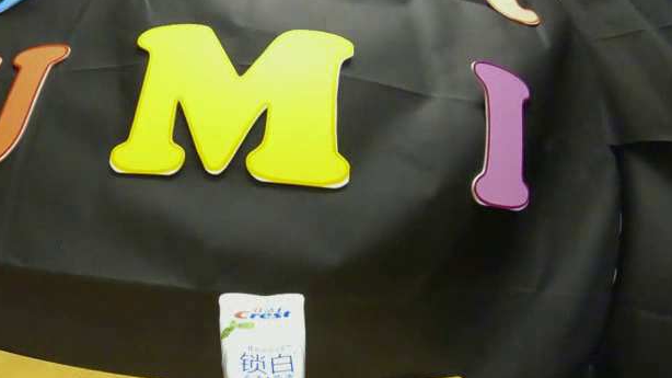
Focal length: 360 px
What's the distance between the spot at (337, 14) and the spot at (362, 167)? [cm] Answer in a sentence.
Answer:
A string stretched from the spot at (337, 14) to the spot at (362, 167) would measure 32.8 centimeters.
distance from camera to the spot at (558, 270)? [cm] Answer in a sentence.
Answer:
The distance from the camera to the spot at (558, 270) is 53.6 centimeters.
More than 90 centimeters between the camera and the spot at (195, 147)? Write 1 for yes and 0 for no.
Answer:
0
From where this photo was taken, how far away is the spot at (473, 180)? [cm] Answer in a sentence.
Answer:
The distance between the lens and the spot at (473, 180) is 55.9 centimeters.
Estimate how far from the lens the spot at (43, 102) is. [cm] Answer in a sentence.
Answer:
The camera is separated from the spot at (43, 102) by 39.5 centimeters.
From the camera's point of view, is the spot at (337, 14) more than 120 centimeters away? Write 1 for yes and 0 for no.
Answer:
0
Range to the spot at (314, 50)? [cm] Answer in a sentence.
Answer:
Seen from the camera, the spot at (314, 50) lies at a depth of 52.8 centimeters.
